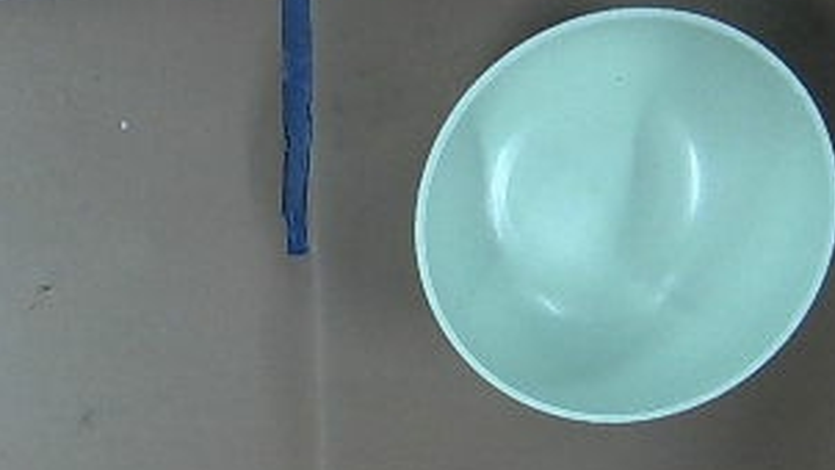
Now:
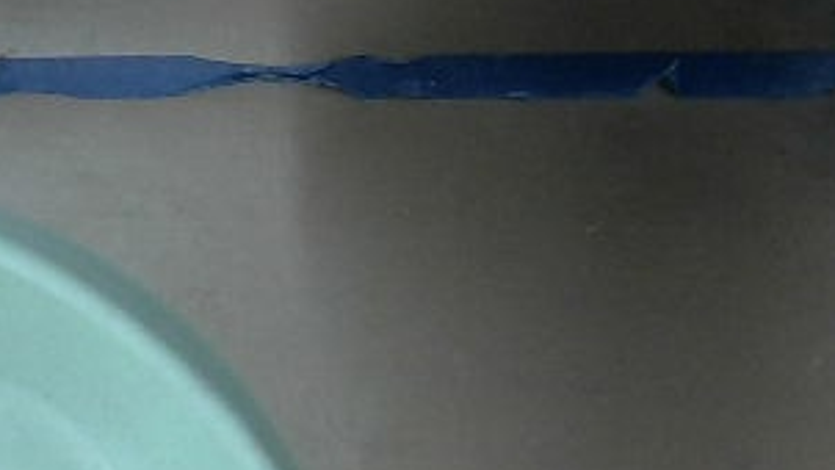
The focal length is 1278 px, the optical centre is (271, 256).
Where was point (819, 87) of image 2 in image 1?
out of view
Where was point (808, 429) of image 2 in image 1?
out of view
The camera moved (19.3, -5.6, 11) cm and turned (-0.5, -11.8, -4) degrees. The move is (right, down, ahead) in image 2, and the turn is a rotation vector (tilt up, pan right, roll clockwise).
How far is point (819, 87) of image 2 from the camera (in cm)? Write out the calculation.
Match in image 1: out of view, so can't triangulate
Depth by eye ~ 27.2 cm
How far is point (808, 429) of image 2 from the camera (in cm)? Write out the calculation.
Match in image 1: out of view, so can't triangulate
Depth by eye ~ 29.2 cm
